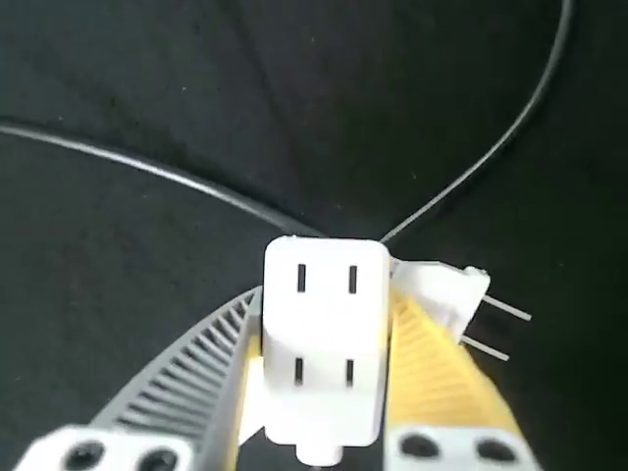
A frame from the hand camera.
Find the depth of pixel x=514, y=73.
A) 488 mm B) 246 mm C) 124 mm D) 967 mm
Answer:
C)
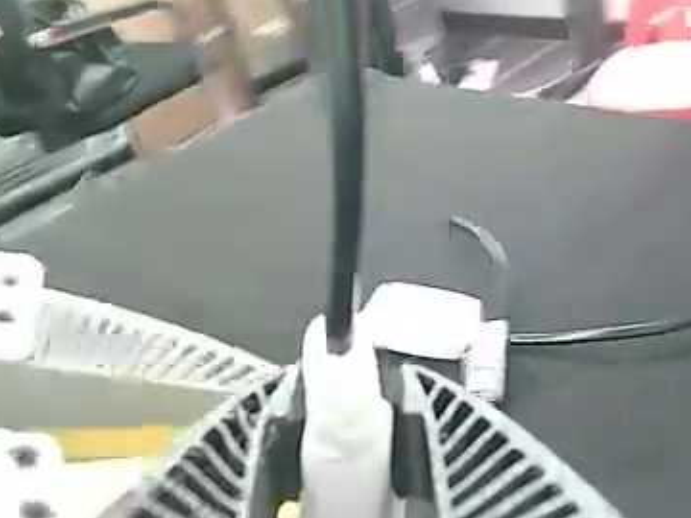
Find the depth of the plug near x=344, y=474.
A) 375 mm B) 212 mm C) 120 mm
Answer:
C)
